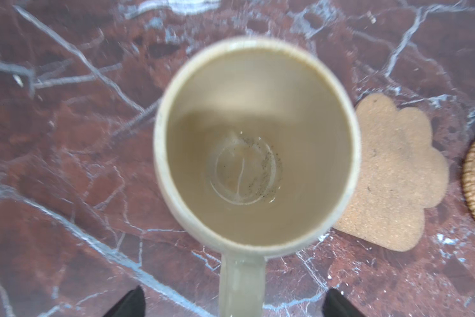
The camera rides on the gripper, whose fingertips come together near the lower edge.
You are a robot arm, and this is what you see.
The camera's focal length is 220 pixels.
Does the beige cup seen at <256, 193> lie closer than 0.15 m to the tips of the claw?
yes
